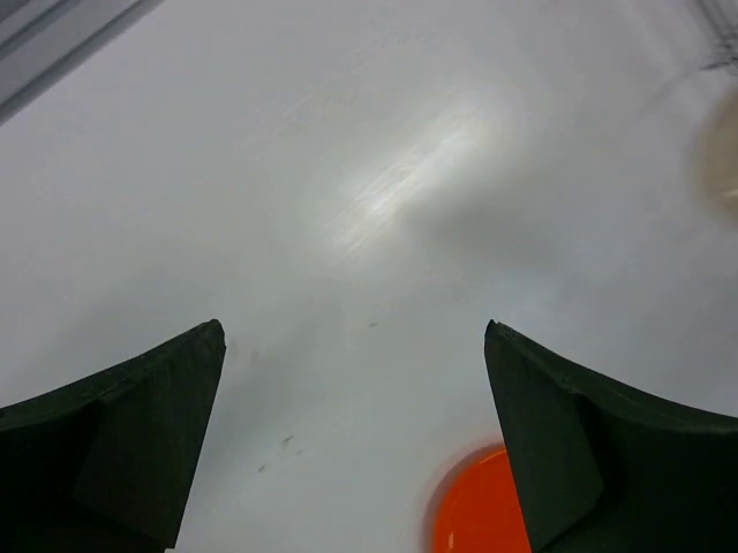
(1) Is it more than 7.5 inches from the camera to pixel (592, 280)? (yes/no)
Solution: yes
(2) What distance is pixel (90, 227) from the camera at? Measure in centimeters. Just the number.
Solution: 31.1
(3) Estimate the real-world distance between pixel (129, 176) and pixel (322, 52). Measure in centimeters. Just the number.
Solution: 16.5
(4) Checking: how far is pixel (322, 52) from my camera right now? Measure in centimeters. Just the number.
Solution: 33.1
